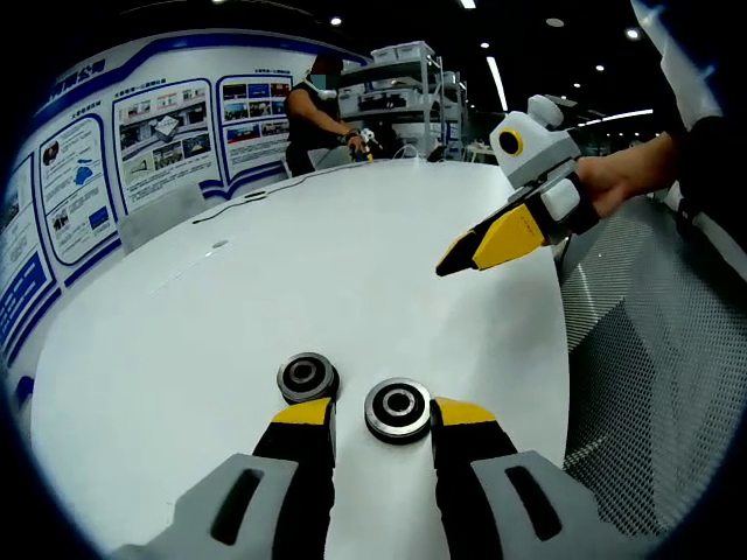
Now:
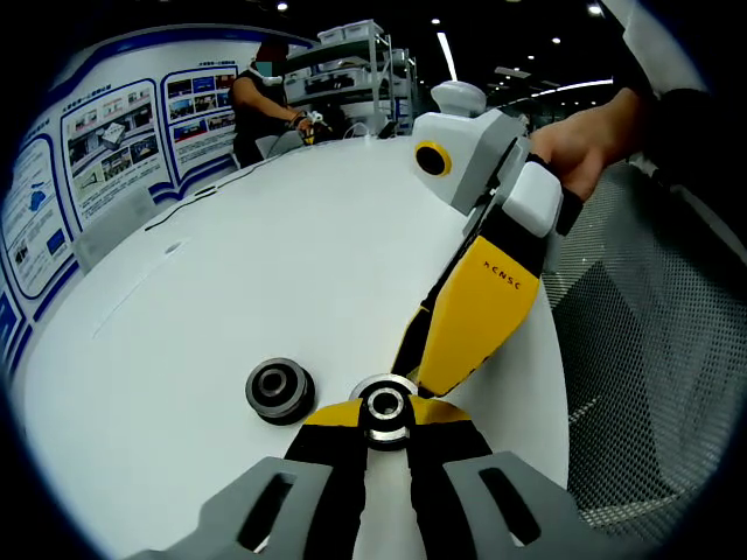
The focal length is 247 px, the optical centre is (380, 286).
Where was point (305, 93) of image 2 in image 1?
[358, 110]
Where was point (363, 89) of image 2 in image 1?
[415, 110]
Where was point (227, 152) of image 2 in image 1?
[278, 159]
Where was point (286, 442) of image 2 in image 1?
hidden
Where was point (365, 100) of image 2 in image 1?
[417, 122]
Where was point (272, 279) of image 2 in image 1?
[314, 283]
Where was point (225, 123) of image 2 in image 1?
[279, 130]
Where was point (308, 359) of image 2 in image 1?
[337, 357]
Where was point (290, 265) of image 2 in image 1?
[332, 273]
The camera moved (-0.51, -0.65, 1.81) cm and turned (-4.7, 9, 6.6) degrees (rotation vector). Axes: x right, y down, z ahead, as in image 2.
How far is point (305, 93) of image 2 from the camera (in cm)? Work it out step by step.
Match in image 1: (358, 110)
Lens distortion: too large to triangulate
Depth by eye ≈ 197.2 cm
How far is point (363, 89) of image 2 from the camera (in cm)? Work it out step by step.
Match in image 1: (415, 110)
Lens distortion: too large to triangulate
Depth by eye ≈ 176.9 cm
